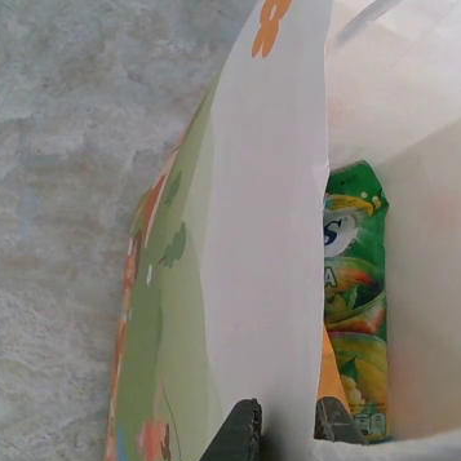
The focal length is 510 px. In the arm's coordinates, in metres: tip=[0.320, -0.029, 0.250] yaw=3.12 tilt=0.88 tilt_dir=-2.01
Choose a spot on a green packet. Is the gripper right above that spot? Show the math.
Green packet: pixel (354, 313)
Going straight down, the gripper lands at: (107, 413)
Gap right in the picture ~ 0.114 m
Gap up in the picture ~ 0.053 m
Picture right, in the arm's axes = (cos(yaw), sin(yaw)) = (cos(3.12), sin(3.12)) = (-1.000, 0.022)
Picture up, in the arm's axes = (-sin(yaw), cos(yaw)) = (-0.022, -1.000)
Move = gap right * picture right + gap up * picture up = 0.114 * (-1.000, 0.022) + 0.053 * (-0.022, -1.000) = (-0.115, -0.050) m
New position = tip + move = (0.320, -0.029) + (-0.115, -0.050) = (0.205, -0.079) m
Length of the move = sqrt((-0.115)**2 + (-0.050)**2) = 0.125 m
Lined up (within 0.02 m)? 0.125 >= 0.02, so no
